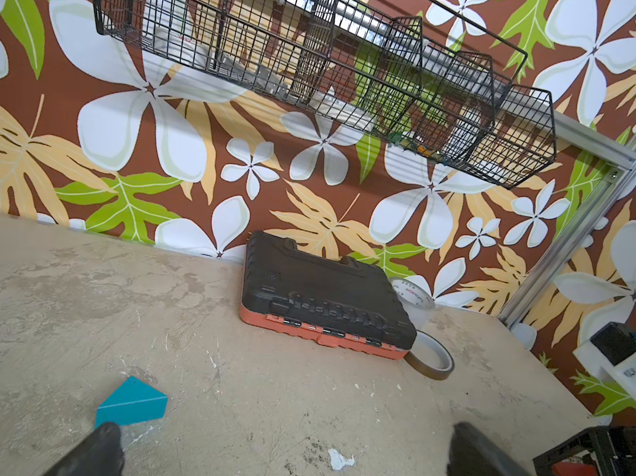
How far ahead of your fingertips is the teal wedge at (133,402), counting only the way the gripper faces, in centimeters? 14.8 cm
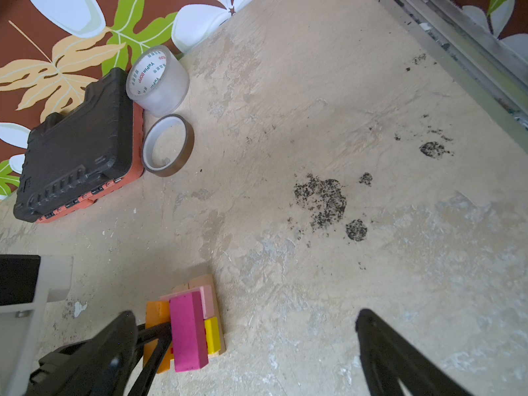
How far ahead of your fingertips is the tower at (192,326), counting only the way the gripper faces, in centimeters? 7.4 cm
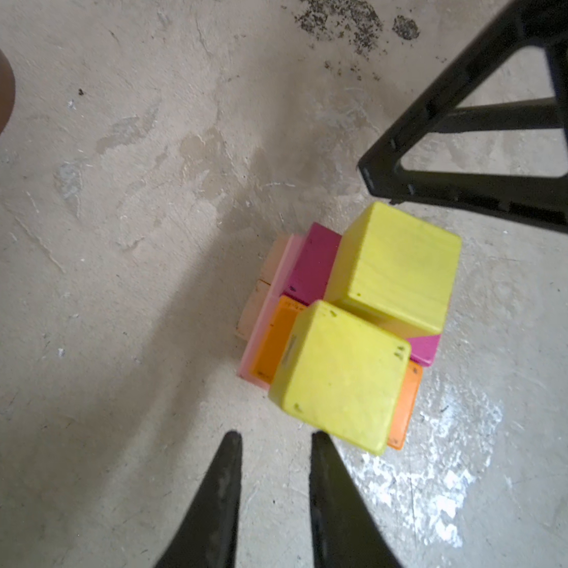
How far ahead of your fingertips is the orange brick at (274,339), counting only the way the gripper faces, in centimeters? 3.4 cm
